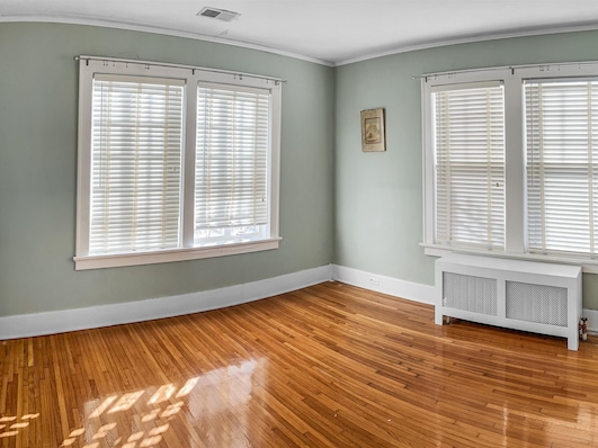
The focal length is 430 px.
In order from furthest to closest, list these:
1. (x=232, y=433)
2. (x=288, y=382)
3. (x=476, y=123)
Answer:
1. (x=476, y=123)
2. (x=288, y=382)
3. (x=232, y=433)

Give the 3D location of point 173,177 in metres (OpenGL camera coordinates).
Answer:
(-1.18, 0.44, -4.06)

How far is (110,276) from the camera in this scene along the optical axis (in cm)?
386

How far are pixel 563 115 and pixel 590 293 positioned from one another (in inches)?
61.4

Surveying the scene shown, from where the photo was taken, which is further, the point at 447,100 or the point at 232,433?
the point at 447,100

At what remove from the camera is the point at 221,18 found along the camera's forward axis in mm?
3696

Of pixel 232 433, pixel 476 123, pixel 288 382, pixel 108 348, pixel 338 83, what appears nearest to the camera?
pixel 232 433

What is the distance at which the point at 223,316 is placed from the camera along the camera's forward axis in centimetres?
413

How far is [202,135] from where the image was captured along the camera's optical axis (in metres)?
4.20

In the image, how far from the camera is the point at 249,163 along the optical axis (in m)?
4.56

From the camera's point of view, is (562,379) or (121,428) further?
(562,379)

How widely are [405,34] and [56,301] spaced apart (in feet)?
13.0

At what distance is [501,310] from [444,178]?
141cm

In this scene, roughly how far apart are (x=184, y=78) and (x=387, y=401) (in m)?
3.27

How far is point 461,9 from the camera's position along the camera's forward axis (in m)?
3.42

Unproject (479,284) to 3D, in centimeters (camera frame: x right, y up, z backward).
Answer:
(158, -53, -375)

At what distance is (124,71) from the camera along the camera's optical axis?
3.77 metres

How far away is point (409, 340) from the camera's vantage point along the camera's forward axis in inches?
140

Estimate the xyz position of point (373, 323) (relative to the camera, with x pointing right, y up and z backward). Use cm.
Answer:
(69, -92, -396)

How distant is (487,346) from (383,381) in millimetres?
1116

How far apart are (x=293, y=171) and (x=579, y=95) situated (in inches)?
112

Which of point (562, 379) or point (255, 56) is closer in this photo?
point (562, 379)

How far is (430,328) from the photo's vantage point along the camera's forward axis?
3.84 m
